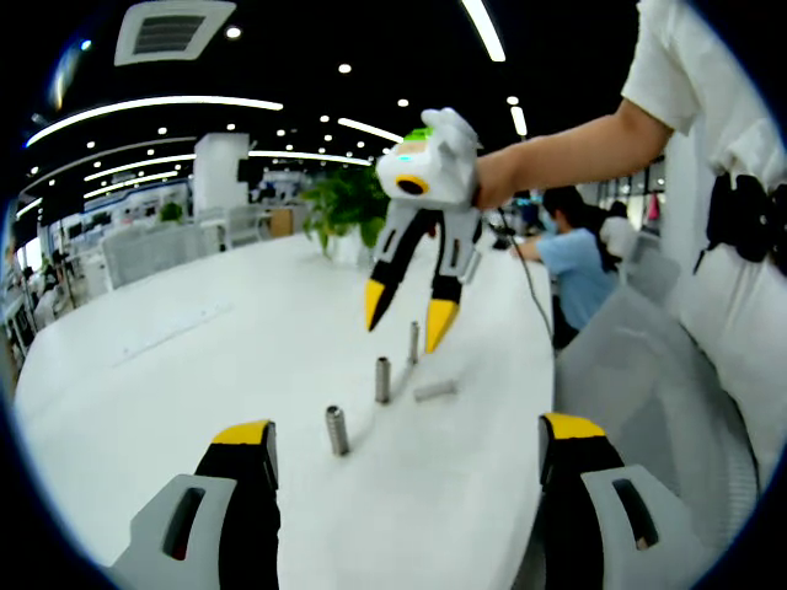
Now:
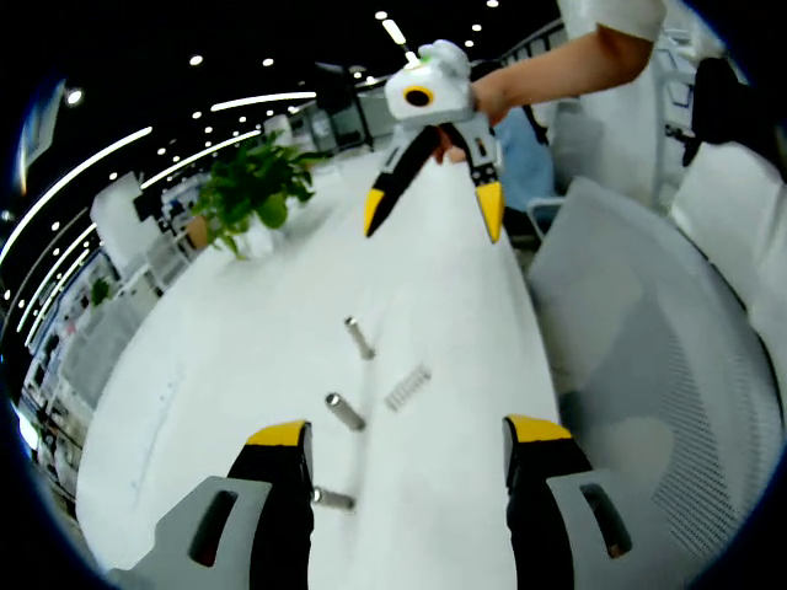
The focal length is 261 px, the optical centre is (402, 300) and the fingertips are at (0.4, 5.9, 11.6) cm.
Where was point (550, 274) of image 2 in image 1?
[576, 363]
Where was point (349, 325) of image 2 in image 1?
[414, 326]
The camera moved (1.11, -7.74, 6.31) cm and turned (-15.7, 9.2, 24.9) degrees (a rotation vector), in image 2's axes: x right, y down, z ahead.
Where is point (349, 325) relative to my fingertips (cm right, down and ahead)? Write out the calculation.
Match in image 1: (414, 326)
Lens distortion: small
Without the rotation = (414, 326) rotated by (15.7, -9.2, -24.9) degrees = (367, 258)
Parallax in y = 258 - 325 = -67 px
Pixels from centre = 258 - 300 = -42 px
Depth = (focal length * move down - pixels from centre * move ahead) / parallax = (261 * (-7.74) - (-42) * 6.31) / (-67) = (-2020.14 - (-265.02)) / (-67) = -1755.12 / (-67) = 26.2 cm
Right of the camera = (x - centre x) * depth / focal length = (349 - 402) * 26.2 / 261 = -5.3 cm
Down from the camera = (y - centre y) * depth / focal length = (325 - 300) * 26.2 / 261 = 2.5 cm
From the fingertips = (right, down, depth) - fingertips = (-5.3, 2.5, 26.2) - (0.4, 5.9, 11.6) = (-5.7, -3.4, 14.6) cm
Is that point where the fingertips would close? no
